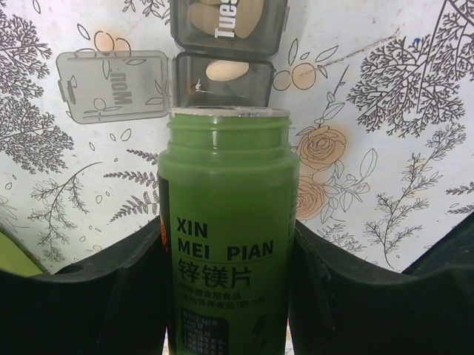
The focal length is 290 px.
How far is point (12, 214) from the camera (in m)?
0.21
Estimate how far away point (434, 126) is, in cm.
14.7
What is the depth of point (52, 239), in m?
0.23
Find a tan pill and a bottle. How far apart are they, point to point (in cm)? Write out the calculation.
Tan pill: pixel (221, 70), depth: about 12.0 cm
Bottle: pixel (229, 166), depth: about 8.3 cm
Offset across the image: about 4.1 cm
Depth offset = 12.0 - 8.3 = 3.7 cm
Straight-line distance = sqrt(offset across the image^2 + depth offset^2) = sqrt(4.1^2 + 3.7^2) = 5.5 cm
